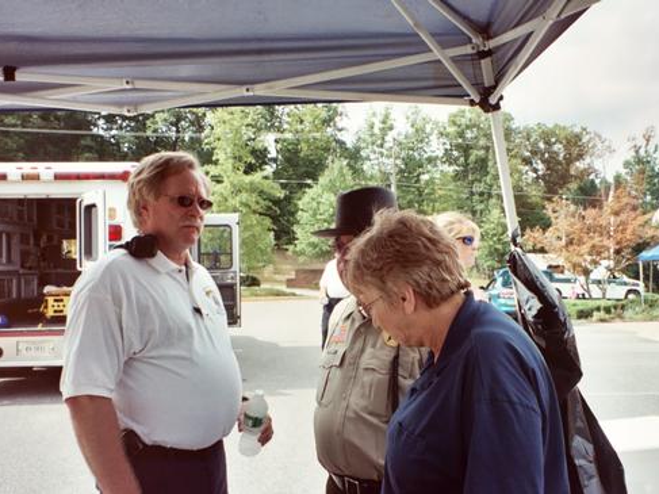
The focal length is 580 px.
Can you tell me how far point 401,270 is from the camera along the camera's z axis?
1233 mm

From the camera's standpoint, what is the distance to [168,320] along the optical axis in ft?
6.05

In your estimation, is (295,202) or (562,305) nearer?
(562,305)

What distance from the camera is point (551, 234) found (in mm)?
22625

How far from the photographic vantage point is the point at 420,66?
9.62 ft

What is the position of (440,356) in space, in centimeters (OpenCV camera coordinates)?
(23, 22, 118)

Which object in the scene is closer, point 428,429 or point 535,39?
point 428,429

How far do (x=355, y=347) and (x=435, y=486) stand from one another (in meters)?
1.01

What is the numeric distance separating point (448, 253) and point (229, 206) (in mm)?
25799

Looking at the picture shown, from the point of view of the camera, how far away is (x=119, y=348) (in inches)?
68.2

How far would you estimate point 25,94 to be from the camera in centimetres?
322

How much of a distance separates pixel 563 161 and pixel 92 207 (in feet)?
126

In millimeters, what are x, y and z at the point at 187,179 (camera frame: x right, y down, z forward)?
(-515, -246, 2105)

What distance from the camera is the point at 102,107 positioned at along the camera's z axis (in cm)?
347

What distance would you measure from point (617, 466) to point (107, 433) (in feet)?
4.98

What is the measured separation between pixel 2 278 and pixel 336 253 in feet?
22.0

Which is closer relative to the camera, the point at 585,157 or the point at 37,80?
the point at 37,80

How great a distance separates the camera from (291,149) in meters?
35.8

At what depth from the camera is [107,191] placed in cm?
685

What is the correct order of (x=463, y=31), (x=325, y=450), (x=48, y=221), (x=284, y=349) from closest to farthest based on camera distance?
(x=325, y=450) → (x=463, y=31) → (x=48, y=221) → (x=284, y=349)

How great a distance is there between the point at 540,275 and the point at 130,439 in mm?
1387

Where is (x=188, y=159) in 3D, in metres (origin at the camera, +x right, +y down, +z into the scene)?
(-0.53, -0.33, 2.18)

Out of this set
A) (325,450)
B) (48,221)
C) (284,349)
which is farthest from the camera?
(284,349)
